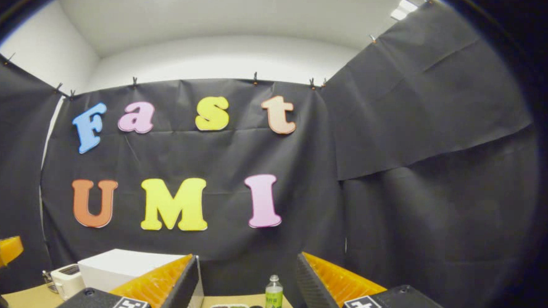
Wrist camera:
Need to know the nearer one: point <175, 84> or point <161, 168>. point <161, 168>
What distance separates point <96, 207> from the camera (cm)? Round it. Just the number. 69
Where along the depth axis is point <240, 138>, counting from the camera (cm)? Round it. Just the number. 106
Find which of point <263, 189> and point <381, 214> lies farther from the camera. point <263, 189>
